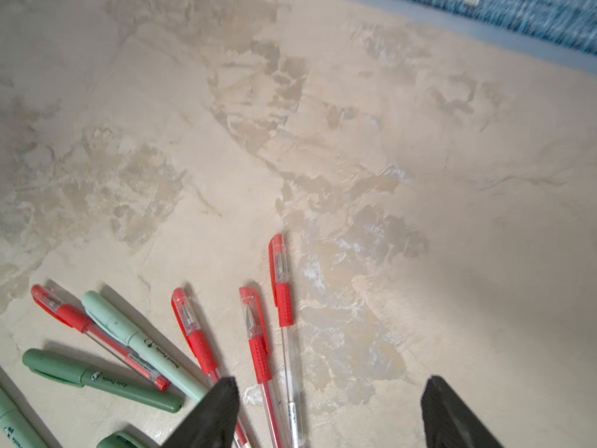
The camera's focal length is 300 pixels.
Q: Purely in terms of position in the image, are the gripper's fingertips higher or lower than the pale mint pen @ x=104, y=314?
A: lower
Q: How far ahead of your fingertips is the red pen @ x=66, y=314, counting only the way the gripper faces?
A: 12cm
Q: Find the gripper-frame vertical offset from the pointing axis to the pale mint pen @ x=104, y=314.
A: 7cm down
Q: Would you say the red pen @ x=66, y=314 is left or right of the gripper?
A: left
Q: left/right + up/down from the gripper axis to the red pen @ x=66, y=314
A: 21cm left, then 8cm down
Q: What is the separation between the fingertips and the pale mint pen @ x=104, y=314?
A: 22cm
